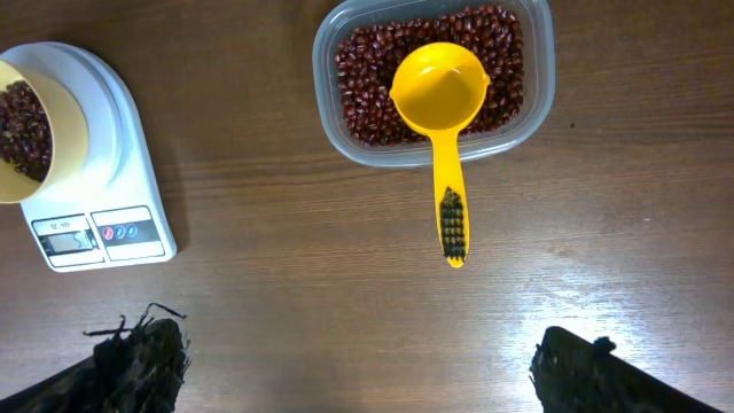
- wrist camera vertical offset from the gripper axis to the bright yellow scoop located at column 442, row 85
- 38 mm up
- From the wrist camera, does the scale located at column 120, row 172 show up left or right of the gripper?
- left
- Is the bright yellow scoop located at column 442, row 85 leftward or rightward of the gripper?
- right
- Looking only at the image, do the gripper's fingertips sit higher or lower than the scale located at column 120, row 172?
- lower
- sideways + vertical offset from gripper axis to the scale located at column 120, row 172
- 237 mm to the left and 48 mm down
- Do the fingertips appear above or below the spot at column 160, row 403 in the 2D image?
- above
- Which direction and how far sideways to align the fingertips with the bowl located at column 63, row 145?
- 248 mm to the left
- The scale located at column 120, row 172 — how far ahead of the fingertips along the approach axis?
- roughly 265 mm
